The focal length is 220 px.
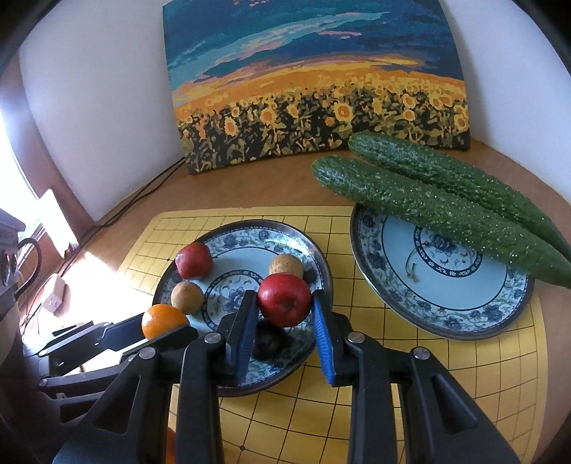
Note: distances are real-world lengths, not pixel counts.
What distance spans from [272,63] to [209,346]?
0.346 metres

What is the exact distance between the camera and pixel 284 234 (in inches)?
7.23

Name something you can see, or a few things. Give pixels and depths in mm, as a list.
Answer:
- crowded plate (303, 237): 171 mm
- red fruit (284, 299): 107 mm

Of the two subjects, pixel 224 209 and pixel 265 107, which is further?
pixel 265 107

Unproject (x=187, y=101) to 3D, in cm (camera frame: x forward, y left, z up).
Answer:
(29.0, 16.8, 23.4)

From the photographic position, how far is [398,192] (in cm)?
13.8

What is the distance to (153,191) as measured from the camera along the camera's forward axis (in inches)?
14.62

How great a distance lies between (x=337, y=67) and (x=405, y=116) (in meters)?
0.122

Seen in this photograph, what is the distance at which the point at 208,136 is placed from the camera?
319mm

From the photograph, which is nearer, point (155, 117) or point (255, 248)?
point (255, 248)

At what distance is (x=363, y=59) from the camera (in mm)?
220

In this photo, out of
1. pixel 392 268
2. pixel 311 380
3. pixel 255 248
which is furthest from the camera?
pixel 255 248

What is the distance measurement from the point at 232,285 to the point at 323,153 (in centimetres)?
23.4

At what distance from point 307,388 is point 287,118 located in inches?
12.67

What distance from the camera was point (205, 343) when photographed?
0.073m

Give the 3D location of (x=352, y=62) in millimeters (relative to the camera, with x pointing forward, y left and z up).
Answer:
(226, -94, 252)

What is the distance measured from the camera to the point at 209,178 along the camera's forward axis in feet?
1.084

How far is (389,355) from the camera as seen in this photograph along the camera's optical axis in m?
0.071
